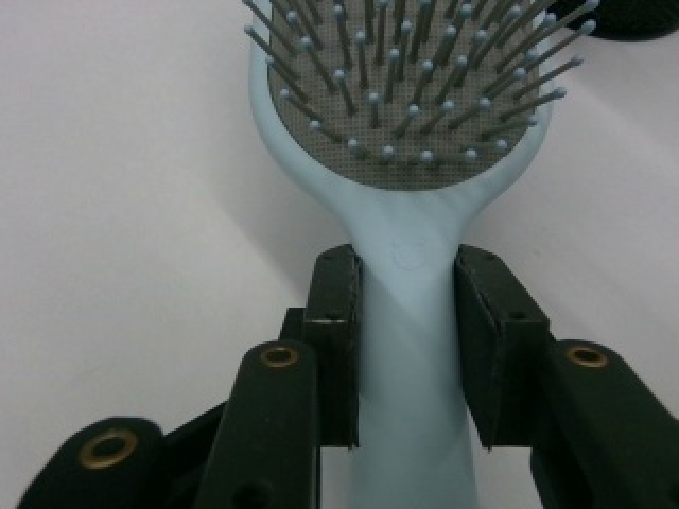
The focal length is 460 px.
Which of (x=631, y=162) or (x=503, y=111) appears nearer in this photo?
(x=503, y=111)

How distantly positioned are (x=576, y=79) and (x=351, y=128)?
129 mm

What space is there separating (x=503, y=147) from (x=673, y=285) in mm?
92

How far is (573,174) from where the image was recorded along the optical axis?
0.155m

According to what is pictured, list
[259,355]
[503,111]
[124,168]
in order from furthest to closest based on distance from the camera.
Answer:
[124,168], [503,111], [259,355]

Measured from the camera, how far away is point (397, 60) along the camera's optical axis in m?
0.084

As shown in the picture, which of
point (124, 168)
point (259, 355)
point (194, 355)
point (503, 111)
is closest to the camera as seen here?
point (259, 355)

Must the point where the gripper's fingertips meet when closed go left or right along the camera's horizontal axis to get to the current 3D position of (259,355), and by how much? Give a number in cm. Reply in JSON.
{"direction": "left", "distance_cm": 2.6}

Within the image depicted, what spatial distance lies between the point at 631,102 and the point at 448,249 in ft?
0.431

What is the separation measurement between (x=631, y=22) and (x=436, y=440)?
0.185 meters

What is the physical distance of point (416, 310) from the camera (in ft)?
0.287

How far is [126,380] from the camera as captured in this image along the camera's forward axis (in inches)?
4.99

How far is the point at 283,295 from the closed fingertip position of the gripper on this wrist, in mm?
40

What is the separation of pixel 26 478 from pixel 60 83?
0.427ft

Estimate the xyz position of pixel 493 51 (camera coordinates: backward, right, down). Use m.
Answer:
(-0.089, 0.030, -0.040)

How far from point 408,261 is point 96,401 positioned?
93 millimetres

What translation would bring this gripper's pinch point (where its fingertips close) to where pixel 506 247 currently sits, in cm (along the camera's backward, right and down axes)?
(-3.1, 3.8, -0.9)

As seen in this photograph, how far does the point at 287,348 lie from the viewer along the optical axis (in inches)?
2.73

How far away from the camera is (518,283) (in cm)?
8.0

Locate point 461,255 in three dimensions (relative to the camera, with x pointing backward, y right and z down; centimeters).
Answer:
(-9.2, 2.5, 0.0)

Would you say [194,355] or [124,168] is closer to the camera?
[194,355]

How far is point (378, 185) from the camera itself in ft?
0.298

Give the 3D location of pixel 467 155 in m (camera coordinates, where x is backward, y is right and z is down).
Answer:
(-0.087, 0.025, -0.019)

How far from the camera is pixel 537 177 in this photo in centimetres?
15.4

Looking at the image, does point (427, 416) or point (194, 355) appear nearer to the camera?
point (427, 416)

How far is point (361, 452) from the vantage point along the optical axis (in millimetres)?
82

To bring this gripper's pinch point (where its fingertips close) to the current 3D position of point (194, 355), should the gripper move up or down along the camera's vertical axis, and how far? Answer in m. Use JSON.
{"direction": "down", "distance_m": 0.021}
